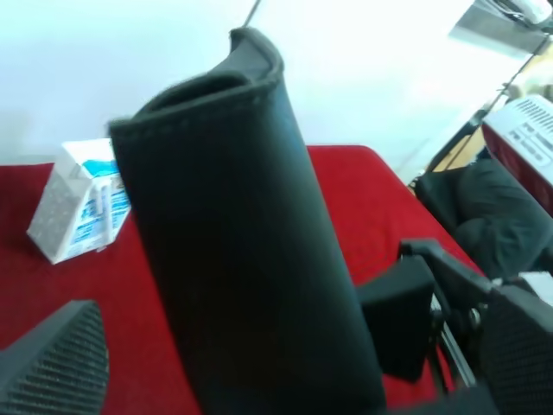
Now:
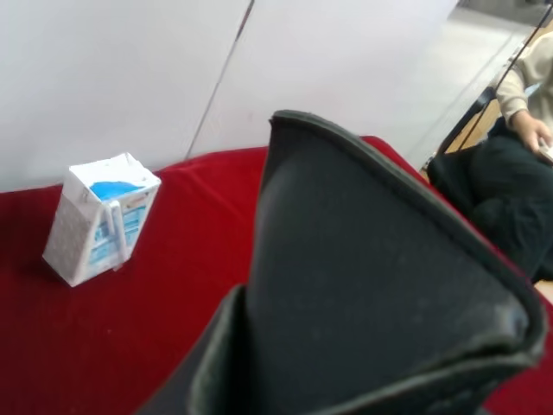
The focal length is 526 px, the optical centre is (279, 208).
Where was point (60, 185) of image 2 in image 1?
[52, 163]
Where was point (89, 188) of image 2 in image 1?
[81, 164]
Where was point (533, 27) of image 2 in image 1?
[529, 53]
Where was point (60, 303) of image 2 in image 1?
[41, 278]
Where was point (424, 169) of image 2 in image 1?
[411, 187]
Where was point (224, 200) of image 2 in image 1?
hidden
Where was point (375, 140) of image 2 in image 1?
[363, 149]
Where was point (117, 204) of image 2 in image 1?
[107, 183]
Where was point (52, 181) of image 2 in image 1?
[44, 159]
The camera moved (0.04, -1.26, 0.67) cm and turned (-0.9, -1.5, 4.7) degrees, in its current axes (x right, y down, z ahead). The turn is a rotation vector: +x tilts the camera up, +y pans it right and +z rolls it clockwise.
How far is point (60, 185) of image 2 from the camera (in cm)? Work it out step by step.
In image 1: (52, 163)
Lens distortion: small
Corrected for the turn = (52, 163) rotated by (0.9, 1.5, -4.7) degrees = (65, 173)
Parallax in y = 173 - 185 = -12 px
Pixels from centre = 173 - 208 = -35 px
Depth = (focal length · move down - pixels from centre · move ahead) / parallax = (526 · (-1.26) - (-35) · 0.67) / (-12) = (-662.76 - (-23.45)) / (-12) = -639.31 / (-12) = 53.3 cm
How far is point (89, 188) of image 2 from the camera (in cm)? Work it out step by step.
In image 1: (81, 164)
Lens distortion: small
Corrected for the turn = (81, 164) rotated by (0.9, 1.5, -4.7) degrees = (93, 172)
Parallax in y = 172 - 188 = -16 px
Pixels from centre = 172 - 208 = -36 px
Depth = (focal length · move down - pixels from centre · move ahead) / parallax = (526 · (-1.26) - (-36) · 0.67) / (-16) = (-662.76 - (-24.12)) / (-16) = -638.64 / (-16) = 39.9 cm
